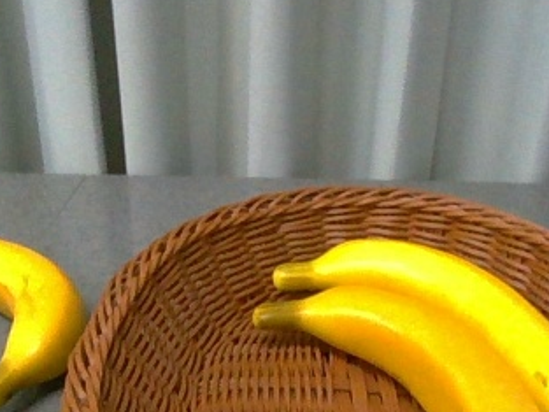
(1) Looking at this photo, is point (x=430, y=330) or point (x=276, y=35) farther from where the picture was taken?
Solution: point (x=276, y=35)
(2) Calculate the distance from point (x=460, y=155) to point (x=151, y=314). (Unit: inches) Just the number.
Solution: 17.3
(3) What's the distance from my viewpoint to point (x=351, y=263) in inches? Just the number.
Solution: 15.7
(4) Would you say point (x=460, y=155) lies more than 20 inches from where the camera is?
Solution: Yep.
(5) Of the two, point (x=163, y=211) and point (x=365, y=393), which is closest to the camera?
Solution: point (x=365, y=393)
